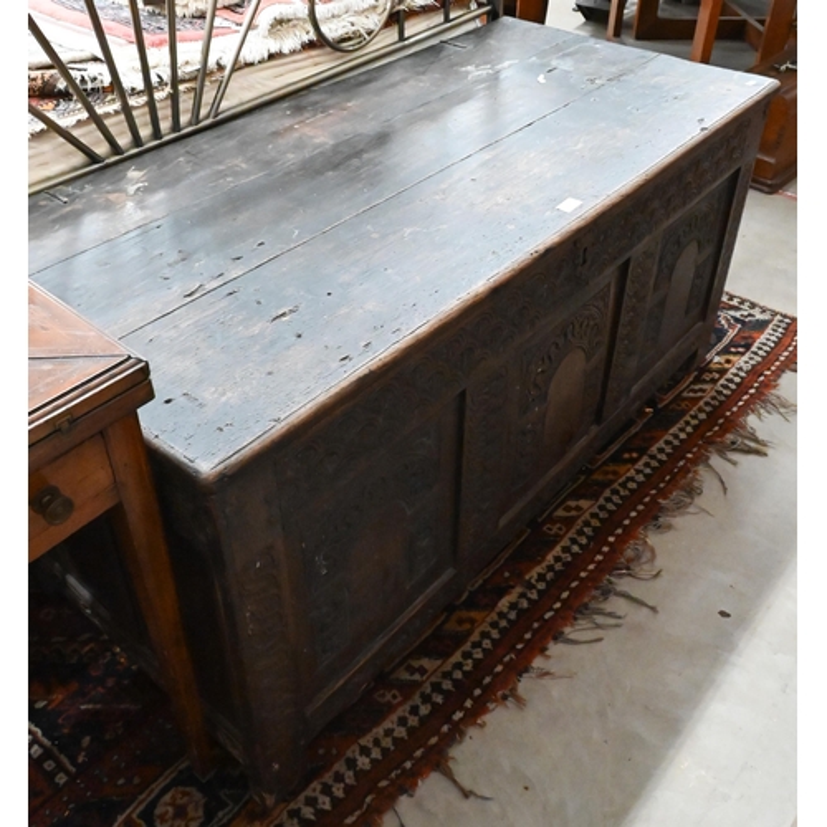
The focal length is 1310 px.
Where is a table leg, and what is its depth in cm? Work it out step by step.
Location: (154, 579)
Endpoints: (118, 424), (200, 774)
Apparent size = √((200 − 118)² + (774 − 424)²) = 359 px
Real size ≈ 49.2 cm
Depth = focal length × real size / apparent size = 1310 × 49.2 / 359 = 179.5 cm
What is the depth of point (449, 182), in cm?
222.5
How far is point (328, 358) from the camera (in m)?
1.833
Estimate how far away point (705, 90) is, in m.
2.567
